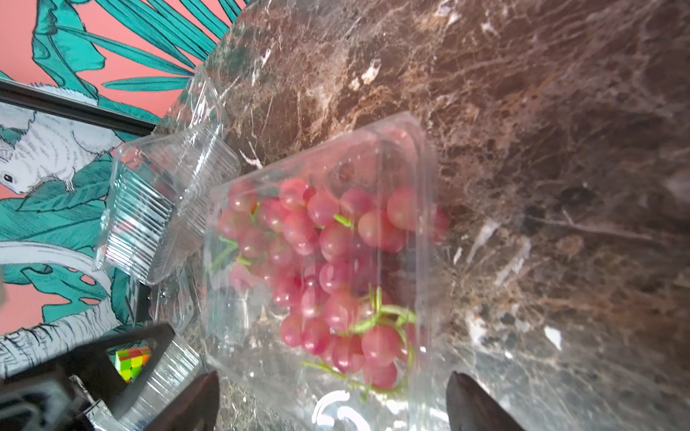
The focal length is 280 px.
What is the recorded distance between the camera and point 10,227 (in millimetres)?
502

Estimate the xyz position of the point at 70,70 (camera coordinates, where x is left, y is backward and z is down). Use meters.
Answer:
(0.505, -0.491, -0.249)

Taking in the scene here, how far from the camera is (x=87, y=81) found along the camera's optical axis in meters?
0.521

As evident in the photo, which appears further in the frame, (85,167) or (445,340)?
(85,167)

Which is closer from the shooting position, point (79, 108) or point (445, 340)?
point (445, 340)

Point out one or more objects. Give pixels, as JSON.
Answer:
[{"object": "small clear plastic clamshell box", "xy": [425, 180]}, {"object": "empty clear ribbed clamshell", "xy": [160, 214]}]

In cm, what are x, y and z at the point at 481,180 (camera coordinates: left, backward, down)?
(-6.9, -14.6, -1.6)

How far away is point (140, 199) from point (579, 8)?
0.310 metres

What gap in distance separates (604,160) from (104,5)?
22.46 inches

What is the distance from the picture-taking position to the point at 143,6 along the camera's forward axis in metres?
0.384

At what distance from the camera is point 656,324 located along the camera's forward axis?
0.103 metres

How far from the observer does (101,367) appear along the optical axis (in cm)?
20.0

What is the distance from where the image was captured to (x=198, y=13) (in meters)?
0.399

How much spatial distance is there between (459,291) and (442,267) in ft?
0.047

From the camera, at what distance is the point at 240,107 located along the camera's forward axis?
0.338m

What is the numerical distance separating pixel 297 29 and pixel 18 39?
1.670 ft

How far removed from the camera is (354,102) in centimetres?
21.1

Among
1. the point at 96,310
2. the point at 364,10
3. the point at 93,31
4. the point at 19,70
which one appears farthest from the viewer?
the point at 96,310
